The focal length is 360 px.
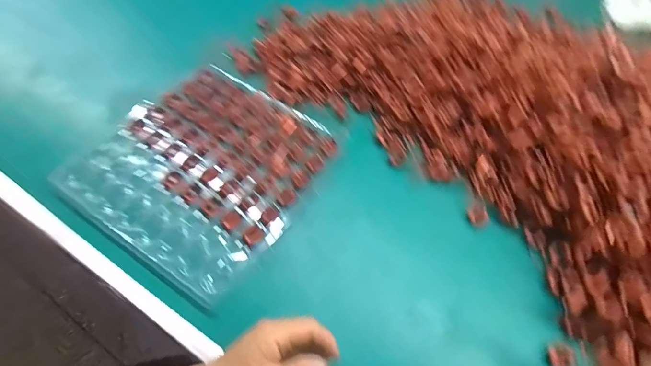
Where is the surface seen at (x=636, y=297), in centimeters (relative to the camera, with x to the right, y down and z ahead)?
(31.3, 11.5, 36.2)

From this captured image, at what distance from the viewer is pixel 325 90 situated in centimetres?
56.7

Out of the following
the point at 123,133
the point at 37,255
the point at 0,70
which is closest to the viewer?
the point at 123,133

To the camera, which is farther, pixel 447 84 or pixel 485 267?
pixel 447 84

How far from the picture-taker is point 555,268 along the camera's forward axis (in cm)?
44.6

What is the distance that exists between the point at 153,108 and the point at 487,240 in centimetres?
49.9

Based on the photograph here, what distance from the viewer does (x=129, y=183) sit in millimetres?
469

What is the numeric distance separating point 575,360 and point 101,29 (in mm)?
1105

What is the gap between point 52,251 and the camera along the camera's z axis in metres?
1.183

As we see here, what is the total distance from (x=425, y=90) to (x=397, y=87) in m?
0.047

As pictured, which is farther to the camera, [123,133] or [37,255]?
[37,255]

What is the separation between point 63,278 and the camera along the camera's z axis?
3.895ft

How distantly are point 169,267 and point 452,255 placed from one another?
35.0 centimetres

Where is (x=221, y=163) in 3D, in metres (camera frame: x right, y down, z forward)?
(-0.142, -0.027, 0.490)

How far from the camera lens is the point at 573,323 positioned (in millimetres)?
405

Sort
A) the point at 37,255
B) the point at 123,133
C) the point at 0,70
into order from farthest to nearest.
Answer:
1. the point at 37,255
2. the point at 0,70
3. the point at 123,133

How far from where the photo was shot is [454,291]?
0.451 m

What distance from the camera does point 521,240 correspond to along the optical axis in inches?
18.49

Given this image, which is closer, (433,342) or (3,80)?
(433,342)

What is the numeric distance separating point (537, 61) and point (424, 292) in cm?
34.5

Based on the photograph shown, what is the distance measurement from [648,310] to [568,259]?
0.097m

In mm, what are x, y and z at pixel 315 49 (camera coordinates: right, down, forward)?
(-17, -221, 595)

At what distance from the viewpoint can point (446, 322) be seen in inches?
17.25
